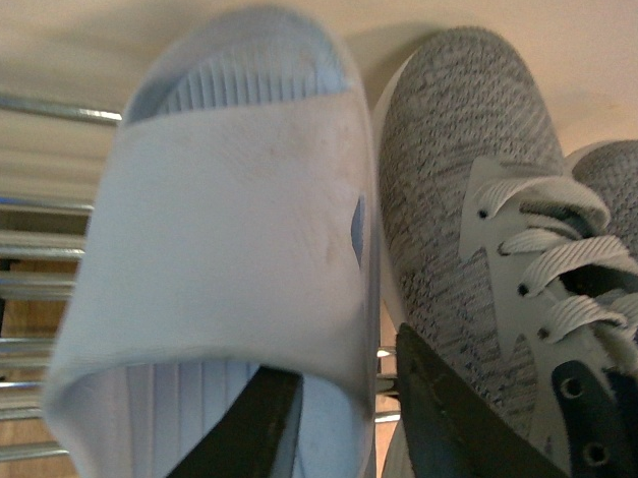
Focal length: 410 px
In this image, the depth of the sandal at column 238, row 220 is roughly 0.09m.
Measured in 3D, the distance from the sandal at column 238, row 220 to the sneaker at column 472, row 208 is 0.08m.
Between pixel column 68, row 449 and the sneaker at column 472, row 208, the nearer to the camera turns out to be pixel column 68, row 449.
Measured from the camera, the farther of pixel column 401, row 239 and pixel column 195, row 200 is pixel column 401, row 239.
